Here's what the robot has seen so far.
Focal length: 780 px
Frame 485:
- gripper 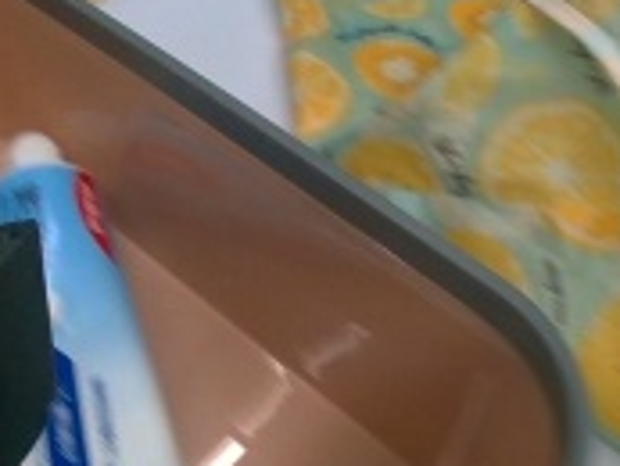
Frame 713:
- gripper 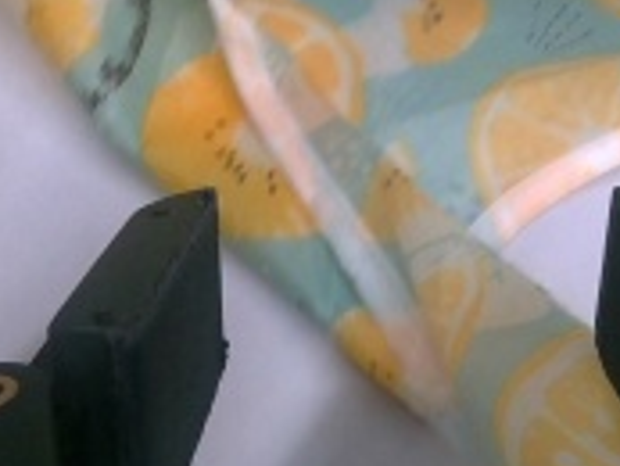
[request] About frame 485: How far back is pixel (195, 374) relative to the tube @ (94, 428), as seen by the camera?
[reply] 4.1 centimetres
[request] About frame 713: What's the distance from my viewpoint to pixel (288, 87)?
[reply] 16.4 centimetres
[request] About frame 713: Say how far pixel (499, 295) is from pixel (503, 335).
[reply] 0.9 centimetres
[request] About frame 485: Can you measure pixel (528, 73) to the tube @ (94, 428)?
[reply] 17.6 centimetres
